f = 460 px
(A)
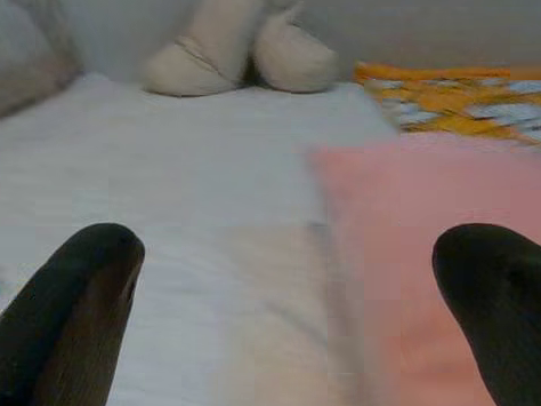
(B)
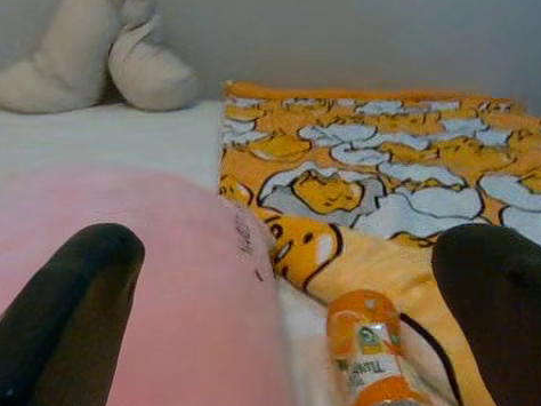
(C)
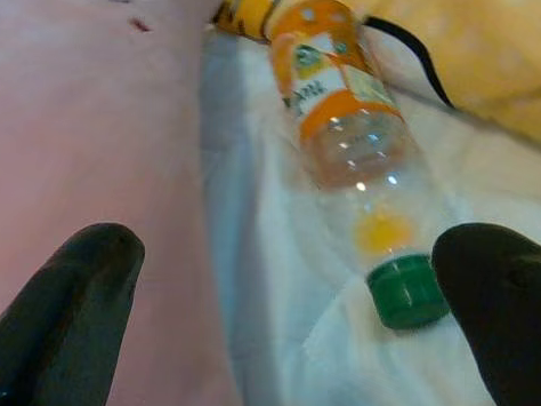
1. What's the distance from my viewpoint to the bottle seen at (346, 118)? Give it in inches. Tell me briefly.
Somewhere near 8.6 in.
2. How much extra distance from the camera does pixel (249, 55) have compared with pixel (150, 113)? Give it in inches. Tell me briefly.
About 5.8 in.
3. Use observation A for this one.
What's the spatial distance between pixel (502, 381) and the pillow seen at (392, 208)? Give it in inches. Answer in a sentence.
It comes to 8.1 in.
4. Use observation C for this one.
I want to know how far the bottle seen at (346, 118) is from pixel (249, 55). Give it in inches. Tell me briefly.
6.0 in
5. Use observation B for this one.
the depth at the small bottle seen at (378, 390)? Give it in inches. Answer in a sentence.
I'd say 11.4 in.
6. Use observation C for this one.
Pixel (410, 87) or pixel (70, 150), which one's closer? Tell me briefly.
Pixel (70, 150), I think.
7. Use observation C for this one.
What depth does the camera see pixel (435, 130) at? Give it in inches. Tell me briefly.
Depth: 9.2 in.
